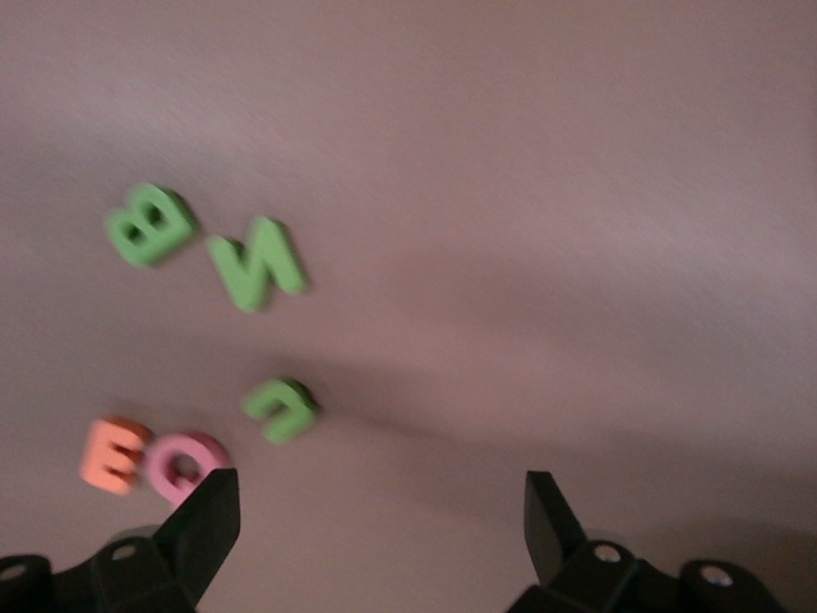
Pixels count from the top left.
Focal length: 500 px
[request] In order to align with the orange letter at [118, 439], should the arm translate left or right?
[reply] left
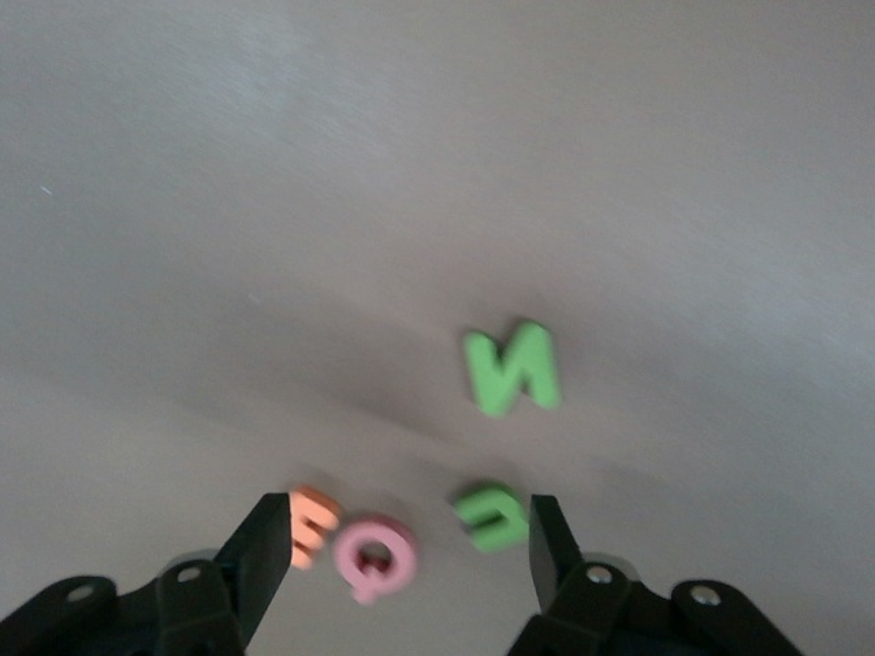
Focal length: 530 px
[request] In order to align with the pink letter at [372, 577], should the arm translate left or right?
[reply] left
